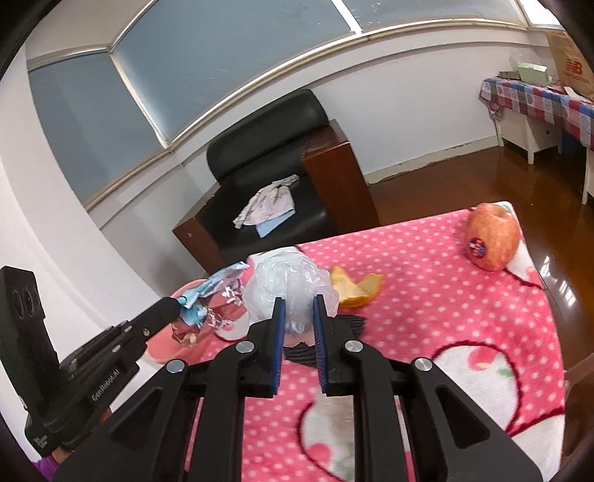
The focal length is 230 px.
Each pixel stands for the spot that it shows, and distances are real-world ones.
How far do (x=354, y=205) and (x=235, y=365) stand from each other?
2.695 feet

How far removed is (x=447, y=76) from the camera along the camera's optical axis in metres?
0.927

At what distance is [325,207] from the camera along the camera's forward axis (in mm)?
849

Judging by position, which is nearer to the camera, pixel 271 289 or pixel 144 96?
pixel 271 289

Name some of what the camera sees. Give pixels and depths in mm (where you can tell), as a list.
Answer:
- balled clear plastic bag [287, 286]
- apple [492, 241]: 185 mm
- orange peel [356, 287]: 301 mm

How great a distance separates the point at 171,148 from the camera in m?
1.439

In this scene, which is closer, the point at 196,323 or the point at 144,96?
the point at 196,323

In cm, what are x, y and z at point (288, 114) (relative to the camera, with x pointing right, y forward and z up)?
(-4.8, 114.8, 73.7)

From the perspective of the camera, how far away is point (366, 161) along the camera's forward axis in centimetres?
144.6

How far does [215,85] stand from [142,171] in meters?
0.746

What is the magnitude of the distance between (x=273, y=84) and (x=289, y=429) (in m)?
1.514

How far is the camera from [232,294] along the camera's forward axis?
0.177m

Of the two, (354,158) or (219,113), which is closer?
(354,158)

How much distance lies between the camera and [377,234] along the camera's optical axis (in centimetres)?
35.8

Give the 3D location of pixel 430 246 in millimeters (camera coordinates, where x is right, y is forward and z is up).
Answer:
(191, 290, -2)

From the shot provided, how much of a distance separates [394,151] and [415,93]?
1.478 ft

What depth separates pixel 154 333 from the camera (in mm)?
136

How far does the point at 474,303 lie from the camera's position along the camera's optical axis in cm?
19.8
